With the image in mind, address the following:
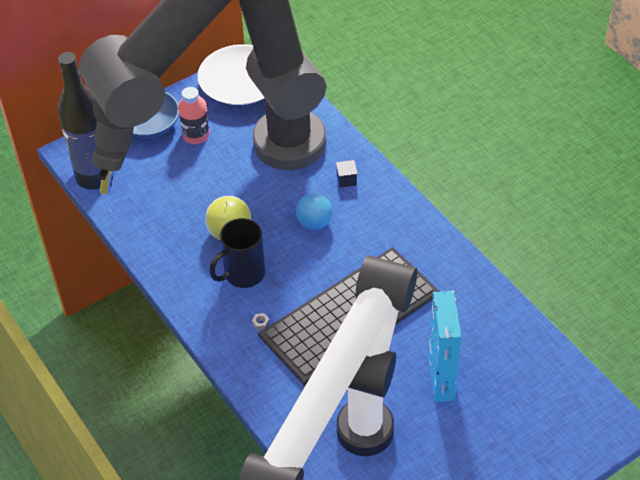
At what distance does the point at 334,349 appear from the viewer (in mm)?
1868

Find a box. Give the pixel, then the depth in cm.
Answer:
(444, 346), 198.8 cm

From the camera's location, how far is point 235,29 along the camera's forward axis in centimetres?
278.6

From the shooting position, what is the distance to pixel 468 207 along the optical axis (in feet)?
10.747

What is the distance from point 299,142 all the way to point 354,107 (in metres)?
1.102

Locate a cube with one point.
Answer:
(346, 174)

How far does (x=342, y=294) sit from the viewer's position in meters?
2.236

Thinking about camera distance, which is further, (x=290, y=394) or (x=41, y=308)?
(x=41, y=308)

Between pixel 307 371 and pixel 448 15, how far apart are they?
73.77 inches

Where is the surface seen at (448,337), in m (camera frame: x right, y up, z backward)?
(0.198, -0.150, -1.971)

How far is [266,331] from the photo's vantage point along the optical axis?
2191 mm

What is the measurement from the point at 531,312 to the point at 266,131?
24.66 inches

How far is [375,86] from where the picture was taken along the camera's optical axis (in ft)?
11.696

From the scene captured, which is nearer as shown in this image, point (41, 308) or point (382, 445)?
point (382, 445)

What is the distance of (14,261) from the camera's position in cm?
320.2

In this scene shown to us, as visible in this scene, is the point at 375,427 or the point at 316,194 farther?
the point at 316,194

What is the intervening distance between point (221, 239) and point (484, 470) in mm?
592

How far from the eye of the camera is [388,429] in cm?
204.1

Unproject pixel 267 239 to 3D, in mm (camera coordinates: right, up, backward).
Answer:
(-96, 1, -2342)
